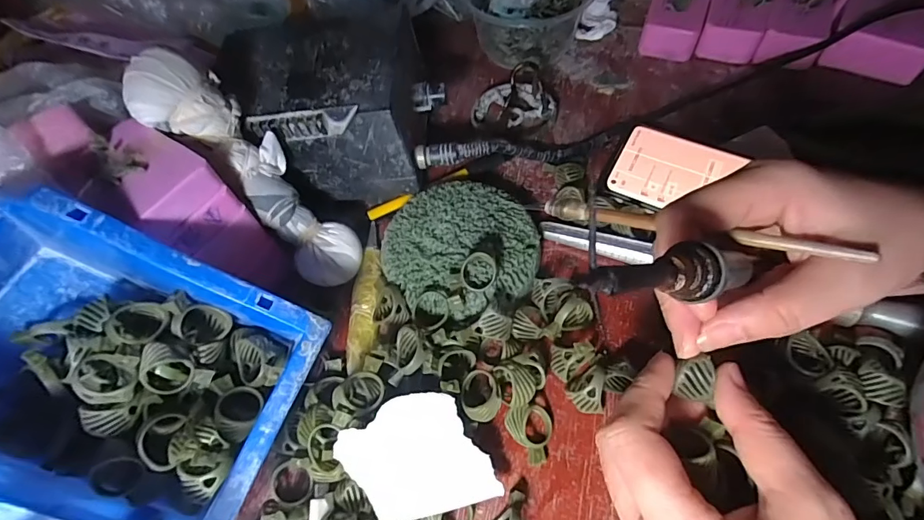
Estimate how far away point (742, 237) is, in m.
0.212
